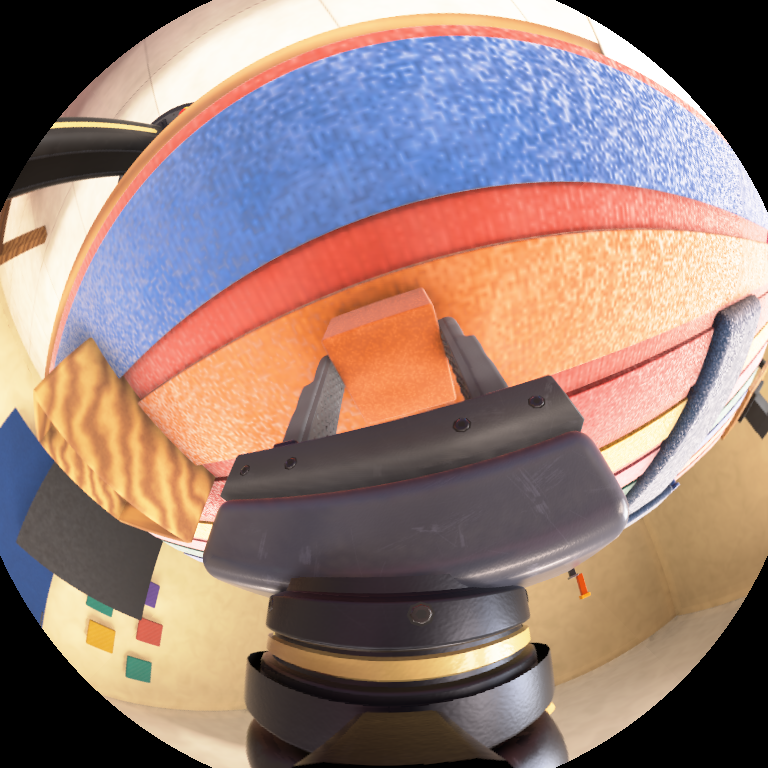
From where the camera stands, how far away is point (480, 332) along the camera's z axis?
17.6 cm

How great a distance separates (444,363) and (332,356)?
65 mm

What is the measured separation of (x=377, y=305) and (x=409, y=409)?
7.0 cm

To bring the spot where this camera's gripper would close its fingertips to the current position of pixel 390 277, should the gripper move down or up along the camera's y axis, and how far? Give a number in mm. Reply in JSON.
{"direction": "up", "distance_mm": 47}

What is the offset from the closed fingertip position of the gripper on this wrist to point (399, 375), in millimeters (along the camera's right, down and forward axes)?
(6, 16, -4)

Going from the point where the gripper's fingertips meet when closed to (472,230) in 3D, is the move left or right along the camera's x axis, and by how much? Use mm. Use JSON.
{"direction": "right", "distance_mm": 55}

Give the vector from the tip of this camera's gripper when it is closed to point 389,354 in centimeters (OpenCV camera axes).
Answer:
(0.0, 0.5, -1.2)

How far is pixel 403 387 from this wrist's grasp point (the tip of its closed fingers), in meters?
0.025

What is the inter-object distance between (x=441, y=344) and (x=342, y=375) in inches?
2.39

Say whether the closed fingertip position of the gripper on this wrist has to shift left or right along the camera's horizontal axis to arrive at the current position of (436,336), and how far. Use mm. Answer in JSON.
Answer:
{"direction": "right", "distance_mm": 26}

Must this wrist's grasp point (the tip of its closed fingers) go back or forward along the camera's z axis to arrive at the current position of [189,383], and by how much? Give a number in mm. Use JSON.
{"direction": "forward", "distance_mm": 43}

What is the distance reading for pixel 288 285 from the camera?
0.160 metres

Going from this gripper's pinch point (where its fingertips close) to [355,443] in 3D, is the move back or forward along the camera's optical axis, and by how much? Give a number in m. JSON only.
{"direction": "back", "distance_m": 0.086}

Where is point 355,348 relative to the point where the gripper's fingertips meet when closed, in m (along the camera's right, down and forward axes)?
(-0.019, 0.001, -0.015)

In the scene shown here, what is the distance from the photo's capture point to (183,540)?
21.6cm

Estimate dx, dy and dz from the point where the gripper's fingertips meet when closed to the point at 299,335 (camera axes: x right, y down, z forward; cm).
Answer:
(-6.4, -1.4, 2.0)

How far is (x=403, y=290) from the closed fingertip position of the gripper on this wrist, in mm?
41

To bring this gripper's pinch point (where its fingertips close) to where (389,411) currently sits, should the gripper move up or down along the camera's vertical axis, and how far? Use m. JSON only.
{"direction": "down", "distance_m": 0.039}

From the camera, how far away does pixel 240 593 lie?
3219 millimetres

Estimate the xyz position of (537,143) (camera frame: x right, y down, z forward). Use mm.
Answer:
(100, -156, 89)
